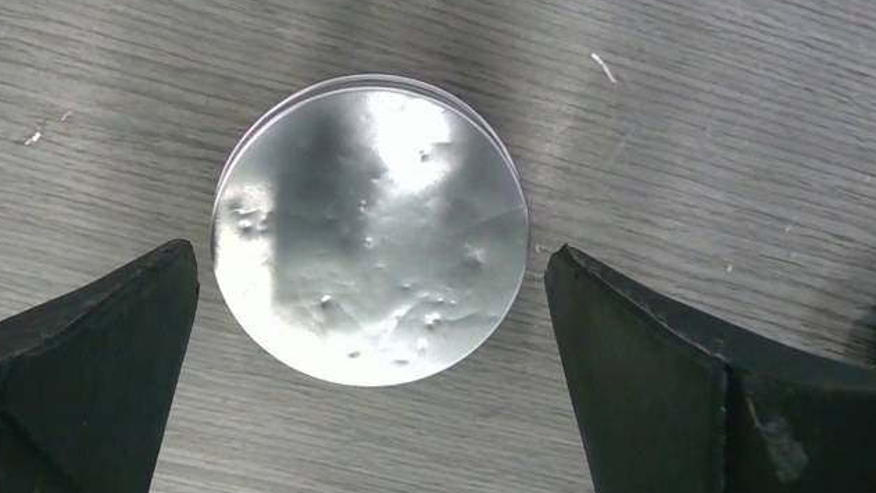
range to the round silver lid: 14 centimeters
